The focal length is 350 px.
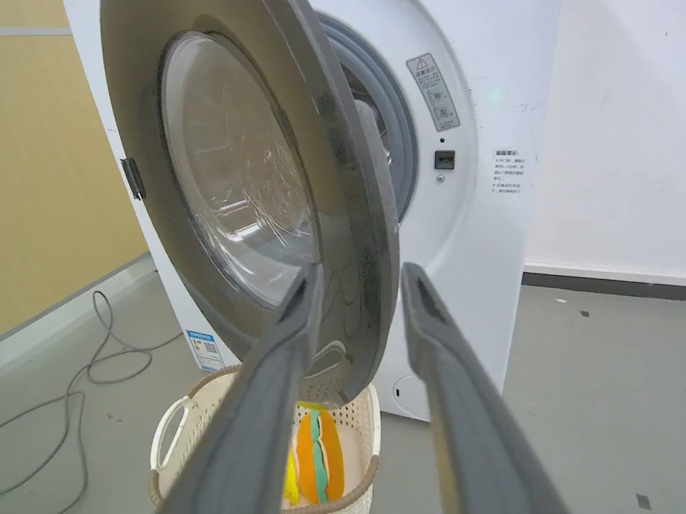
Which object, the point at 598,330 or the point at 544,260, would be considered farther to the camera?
the point at 544,260

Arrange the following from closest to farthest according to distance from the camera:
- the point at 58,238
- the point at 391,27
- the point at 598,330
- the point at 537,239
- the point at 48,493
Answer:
the point at 391,27 → the point at 48,493 → the point at 598,330 → the point at 537,239 → the point at 58,238

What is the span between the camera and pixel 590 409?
61.9 centimetres

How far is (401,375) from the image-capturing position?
568 mm

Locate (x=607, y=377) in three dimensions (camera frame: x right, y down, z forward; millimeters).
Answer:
(532, 243, 672)

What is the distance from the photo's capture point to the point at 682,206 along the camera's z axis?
732 mm

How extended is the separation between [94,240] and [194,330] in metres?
0.627

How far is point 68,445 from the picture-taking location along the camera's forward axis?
0.685 metres

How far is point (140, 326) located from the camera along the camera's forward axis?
1009mm

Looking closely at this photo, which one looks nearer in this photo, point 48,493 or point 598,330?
point 48,493

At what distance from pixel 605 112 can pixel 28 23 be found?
1376 mm

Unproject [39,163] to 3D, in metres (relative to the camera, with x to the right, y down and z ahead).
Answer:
(-0.805, -0.248, 0.922)

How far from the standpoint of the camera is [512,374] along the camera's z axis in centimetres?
70.9

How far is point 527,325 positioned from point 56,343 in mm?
1265

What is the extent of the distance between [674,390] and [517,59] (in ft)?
2.350

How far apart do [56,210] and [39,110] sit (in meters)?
0.266

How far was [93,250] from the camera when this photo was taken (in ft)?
3.558

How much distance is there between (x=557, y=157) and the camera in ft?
2.552

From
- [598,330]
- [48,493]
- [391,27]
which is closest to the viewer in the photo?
[391,27]

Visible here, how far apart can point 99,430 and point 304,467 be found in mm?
485

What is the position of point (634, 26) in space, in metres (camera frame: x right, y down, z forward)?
(0.566, -0.450, 0.626)

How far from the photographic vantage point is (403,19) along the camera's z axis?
13.66 inches
